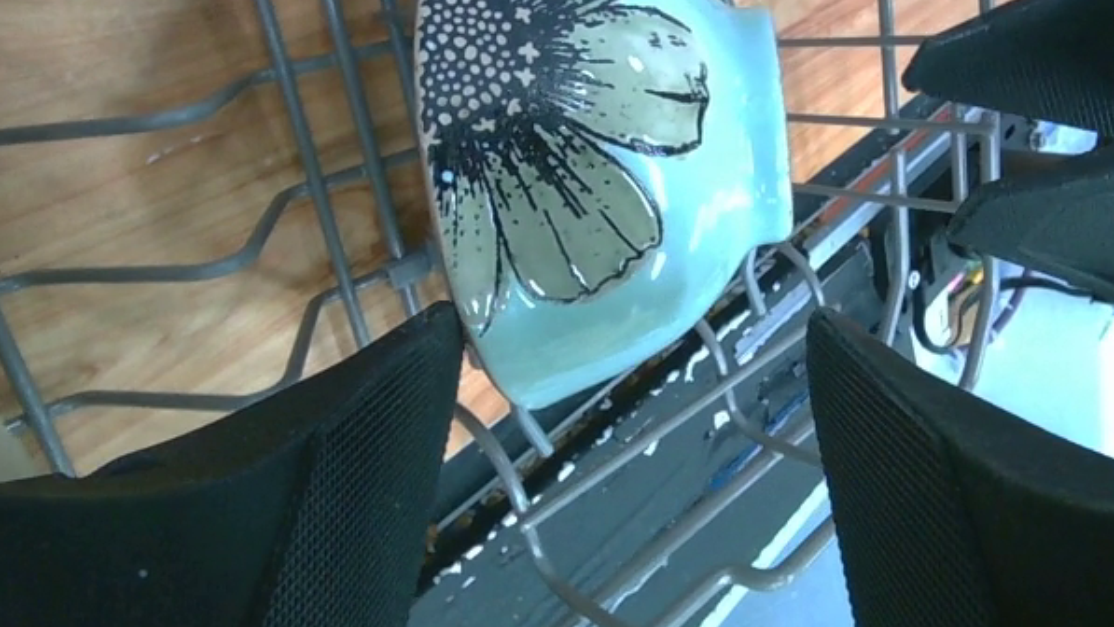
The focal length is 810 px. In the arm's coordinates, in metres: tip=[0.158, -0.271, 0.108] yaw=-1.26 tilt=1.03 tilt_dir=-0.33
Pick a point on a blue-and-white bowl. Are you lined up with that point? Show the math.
Blue-and-white bowl: pixel (605, 153)
Where the gripper would land if it went straight down: (608, 313)
Error right in the image ≈ -0.006 m
Error up in the image ≈ 0.030 m
Image right, in the arm's axes = (cos(yaw), sin(yaw)) = (cos(-1.26), sin(-1.26)) = (0.306, -0.952)
Image up, in the arm's axes = (-sin(yaw), cos(yaw)) = (0.952, 0.306)
Move = error right × image right + error up × image up = -0.006 × (0.306, -0.952) + 0.030 × (0.952, 0.306) = (0.027, 0.015) m
New position = tip + move = (0.158, -0.271) + (0.027, 0.015) = (0.185, -0.256) m
Distance to move = √(0.027² + 0.015²) = 0.031 m
Lined up (within 0.02 m)? 0.031 ≥ 0.02, so no
